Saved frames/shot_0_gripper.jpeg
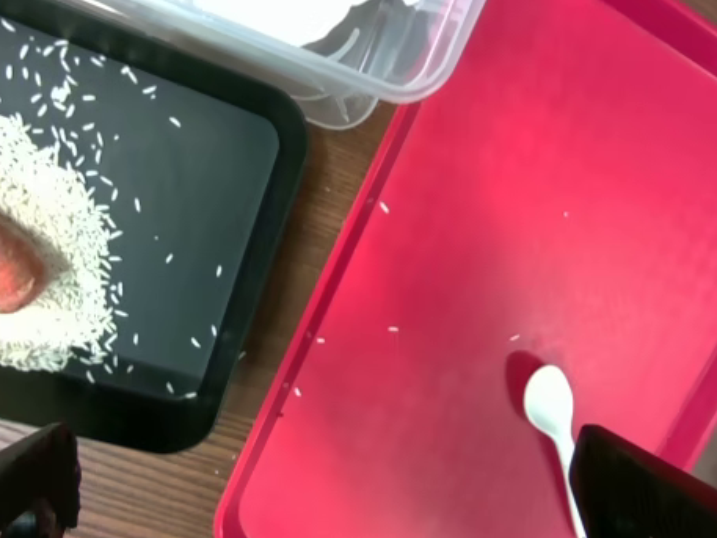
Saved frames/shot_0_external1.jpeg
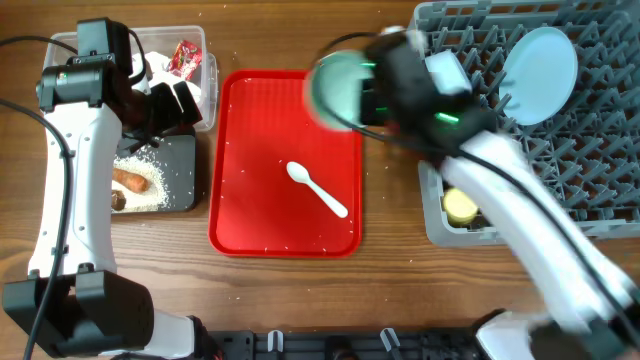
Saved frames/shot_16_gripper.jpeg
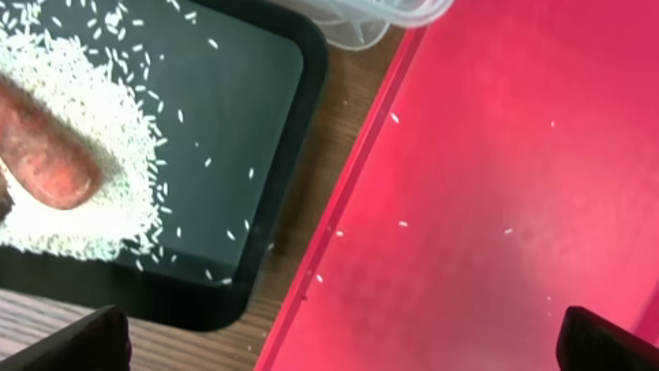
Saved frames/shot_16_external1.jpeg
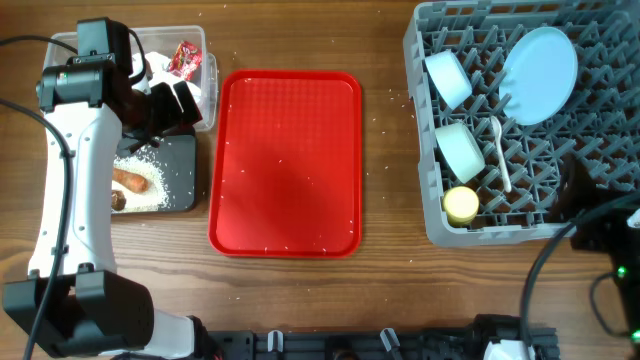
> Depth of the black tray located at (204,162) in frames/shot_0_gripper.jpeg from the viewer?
~26.0 cm.
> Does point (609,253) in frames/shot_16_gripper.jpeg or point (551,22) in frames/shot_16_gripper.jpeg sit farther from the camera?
Point (609,253) in frames/shot_16_gripper.jpeg.
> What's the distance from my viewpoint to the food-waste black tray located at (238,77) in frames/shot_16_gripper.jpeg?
~26.5 cm.
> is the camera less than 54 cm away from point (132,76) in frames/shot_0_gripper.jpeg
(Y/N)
Y.
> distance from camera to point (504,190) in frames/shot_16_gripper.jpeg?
~30.8 cm.
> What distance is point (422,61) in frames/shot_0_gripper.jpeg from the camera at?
~18.3 cm.
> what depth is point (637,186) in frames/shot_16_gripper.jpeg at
~32.4 cm.
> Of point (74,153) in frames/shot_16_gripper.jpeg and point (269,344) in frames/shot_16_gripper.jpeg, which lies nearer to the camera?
Point (74,153) in frames/shot_16_gripper.jpeg.
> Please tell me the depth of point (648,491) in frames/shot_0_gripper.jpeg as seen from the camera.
~7.6 cm.
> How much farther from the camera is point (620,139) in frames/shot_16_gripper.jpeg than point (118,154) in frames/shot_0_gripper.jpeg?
6.3 cm.
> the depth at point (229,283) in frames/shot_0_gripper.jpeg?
~27.7 cm.
